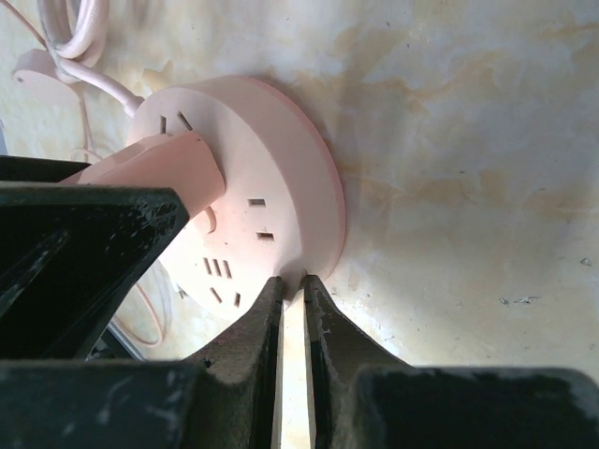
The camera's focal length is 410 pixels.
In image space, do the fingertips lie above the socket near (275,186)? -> No.
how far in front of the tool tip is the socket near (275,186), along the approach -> The socket near (275,186) is 0.6 in ahead.
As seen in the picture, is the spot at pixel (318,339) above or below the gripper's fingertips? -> In the picture, the spot at pixel (318,339) is below the gripper's fingertips.
